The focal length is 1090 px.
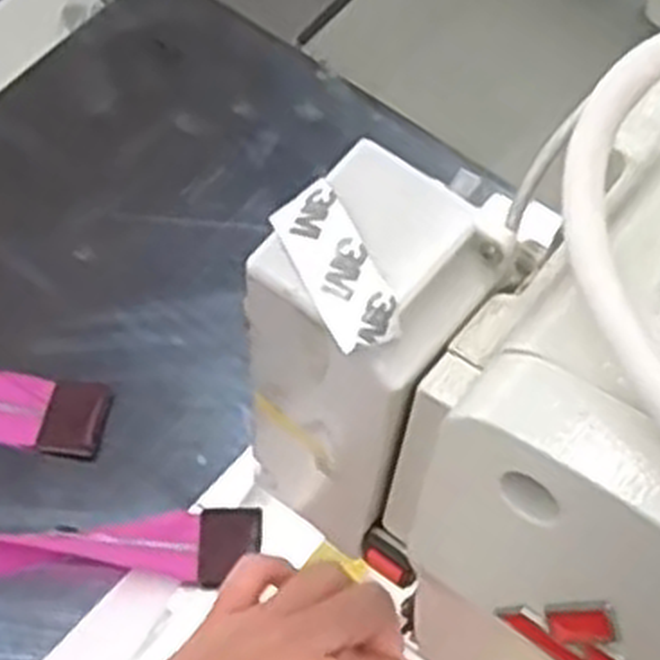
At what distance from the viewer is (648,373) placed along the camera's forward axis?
201mm

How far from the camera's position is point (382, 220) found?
24.0 centimetres

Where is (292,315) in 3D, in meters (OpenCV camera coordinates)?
(-0.008, -0.003, 0.238)

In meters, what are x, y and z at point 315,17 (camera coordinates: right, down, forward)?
(-0.009, -0.175, 0.625)

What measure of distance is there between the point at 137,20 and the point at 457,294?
409 mm

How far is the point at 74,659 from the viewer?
1.410ft

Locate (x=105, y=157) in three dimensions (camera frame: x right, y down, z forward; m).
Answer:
(-0.113, -0.086, 0.549)

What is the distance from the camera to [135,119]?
0.56 meters

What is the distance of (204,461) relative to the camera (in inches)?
18.69

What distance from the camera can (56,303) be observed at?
20.28 inches

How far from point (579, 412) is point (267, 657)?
0.669ft

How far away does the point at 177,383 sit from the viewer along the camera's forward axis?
49.5cm

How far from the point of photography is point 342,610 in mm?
395

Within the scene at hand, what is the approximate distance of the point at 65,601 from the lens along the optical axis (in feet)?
1.44
